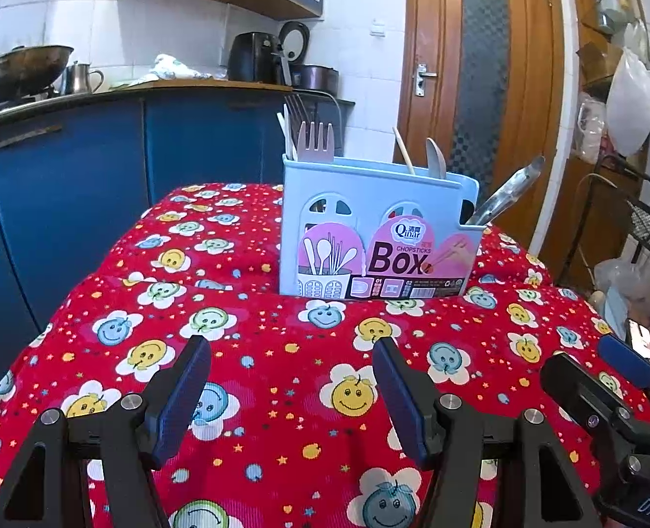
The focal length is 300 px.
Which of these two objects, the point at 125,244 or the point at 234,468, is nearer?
the point at 234,468

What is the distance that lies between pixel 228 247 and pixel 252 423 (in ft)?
0.683

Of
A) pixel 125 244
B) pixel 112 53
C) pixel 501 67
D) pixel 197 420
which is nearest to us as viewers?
pixel 197 420

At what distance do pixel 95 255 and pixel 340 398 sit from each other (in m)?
0.660

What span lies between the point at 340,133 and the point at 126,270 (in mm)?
1508

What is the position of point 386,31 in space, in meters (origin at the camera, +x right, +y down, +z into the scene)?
(0.368, -1.236, 1.247)

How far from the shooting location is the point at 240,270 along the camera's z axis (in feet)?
0.970

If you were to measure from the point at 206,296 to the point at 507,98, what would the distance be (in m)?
1.617

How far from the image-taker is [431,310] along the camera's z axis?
0.825 ft

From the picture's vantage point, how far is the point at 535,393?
0.167 metres

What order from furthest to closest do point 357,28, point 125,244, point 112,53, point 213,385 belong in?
point 357,28 → point 112,53 → point 125,244 → point 213,385

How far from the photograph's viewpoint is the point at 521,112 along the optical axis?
1.146 meters

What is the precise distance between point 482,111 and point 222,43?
1.344 m

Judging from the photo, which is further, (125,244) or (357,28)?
(357,28)

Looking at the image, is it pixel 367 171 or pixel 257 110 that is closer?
pixel 367 171

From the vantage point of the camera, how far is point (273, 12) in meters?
1.237

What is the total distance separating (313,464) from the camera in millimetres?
128

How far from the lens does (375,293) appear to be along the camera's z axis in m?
0.261

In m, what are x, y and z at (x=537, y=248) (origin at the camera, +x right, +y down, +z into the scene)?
(1.136, -0.078, 1.322)

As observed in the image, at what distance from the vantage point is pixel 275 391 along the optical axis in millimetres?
166

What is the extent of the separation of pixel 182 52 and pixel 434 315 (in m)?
1.425

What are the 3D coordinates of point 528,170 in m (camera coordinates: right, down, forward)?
(0.186, -0.082, 0.219)

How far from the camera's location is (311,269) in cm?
24.4
